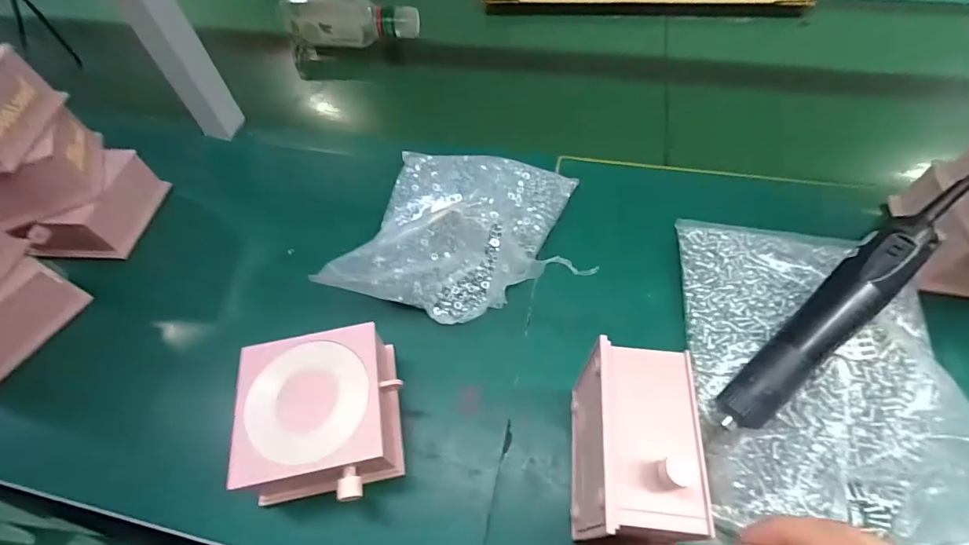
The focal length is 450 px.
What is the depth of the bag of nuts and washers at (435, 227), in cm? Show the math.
Edge pixels: (311, 279), (596, 268)
Real size ≈ 27.5 cm
Size in pixels = √((596 − 311)² + (279 − 268)²) = 285 px
Depth = focal length × real size ÷ size in pixels = 450 × 27.5 ÷ 285 = 43.4 cm
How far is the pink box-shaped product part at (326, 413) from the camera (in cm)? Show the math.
Edge pixels: (337, 328), (339, 501)
Real size ≈ 13.2 cm
Size in pixels = √((339 − 337)² + (501 − 328)²) = 173 px
Depth = focal length × real size ÷ size in pixels = 450 × 13.2 ÷ 173 = 34.3 cm
